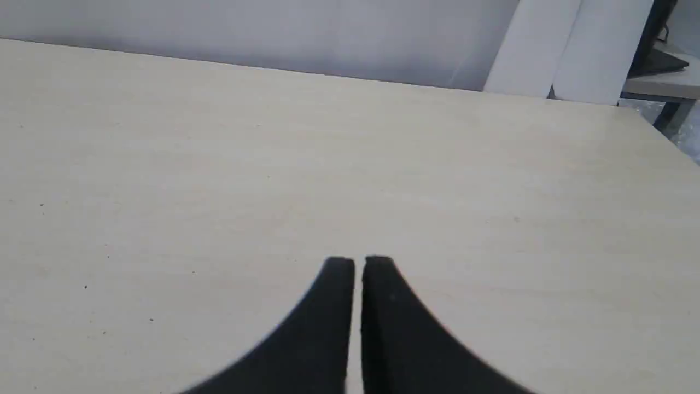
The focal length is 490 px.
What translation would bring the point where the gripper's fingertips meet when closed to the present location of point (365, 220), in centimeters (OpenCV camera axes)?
(1.1, 0.5, 30.7)

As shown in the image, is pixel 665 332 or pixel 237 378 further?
pixel 665 332

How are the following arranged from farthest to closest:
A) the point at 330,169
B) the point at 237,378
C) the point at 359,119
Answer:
the point at 359,119 > the point at 330,169 > the point at 237,378

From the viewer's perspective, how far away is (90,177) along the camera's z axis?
41.8 centimetres

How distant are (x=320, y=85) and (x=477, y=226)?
1.040ft

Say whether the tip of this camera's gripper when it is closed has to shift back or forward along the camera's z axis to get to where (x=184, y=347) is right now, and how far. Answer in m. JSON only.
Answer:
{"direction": "forward", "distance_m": 0.175}

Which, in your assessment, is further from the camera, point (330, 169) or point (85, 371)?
point (330, 169)

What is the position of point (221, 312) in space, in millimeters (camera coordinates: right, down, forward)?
(-85, 84, 321)

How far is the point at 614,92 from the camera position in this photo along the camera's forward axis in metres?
0.753

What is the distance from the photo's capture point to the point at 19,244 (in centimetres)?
34.4

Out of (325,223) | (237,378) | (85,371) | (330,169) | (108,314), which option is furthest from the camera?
(330,169)

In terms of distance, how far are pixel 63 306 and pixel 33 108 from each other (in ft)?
0.920

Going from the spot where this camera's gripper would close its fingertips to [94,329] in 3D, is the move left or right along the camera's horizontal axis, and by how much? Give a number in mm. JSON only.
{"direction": "left", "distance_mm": 156}

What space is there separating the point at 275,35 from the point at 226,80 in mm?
113

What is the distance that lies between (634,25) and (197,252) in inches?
26.24

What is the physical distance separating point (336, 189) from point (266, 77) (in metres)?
0.259

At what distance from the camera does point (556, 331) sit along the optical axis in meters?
0.354

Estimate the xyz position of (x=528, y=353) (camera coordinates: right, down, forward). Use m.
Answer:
(0.121, 0.114, 0.333)

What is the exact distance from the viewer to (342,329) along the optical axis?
0.083 m

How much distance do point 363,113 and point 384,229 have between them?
0.742 ft

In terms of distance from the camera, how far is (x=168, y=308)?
318 millimetres

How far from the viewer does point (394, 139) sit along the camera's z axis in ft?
1.844

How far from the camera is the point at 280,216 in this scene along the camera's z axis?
1.357ft

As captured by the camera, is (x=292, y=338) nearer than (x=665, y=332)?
Yes

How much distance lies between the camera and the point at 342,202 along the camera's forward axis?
1.461 feet

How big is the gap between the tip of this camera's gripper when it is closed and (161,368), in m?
0.211

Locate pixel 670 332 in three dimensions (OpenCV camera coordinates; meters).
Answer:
(0.242, 0.112, 0.370)
